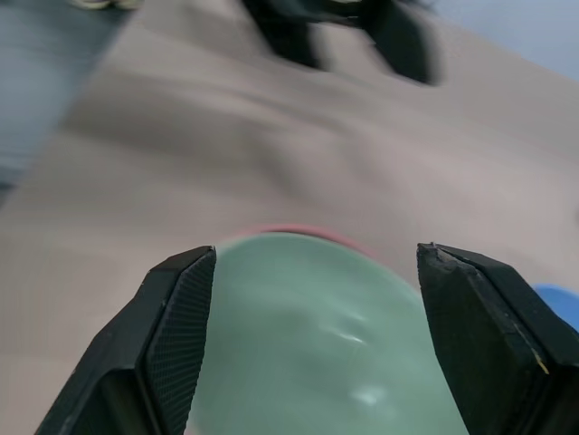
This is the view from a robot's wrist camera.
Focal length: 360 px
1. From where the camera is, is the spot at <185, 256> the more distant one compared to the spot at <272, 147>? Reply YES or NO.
NO
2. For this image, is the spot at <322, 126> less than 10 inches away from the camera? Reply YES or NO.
NO
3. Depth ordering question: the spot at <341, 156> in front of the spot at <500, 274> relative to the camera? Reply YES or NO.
NO
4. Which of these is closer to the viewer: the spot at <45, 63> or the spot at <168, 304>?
the spot at <168, 304>
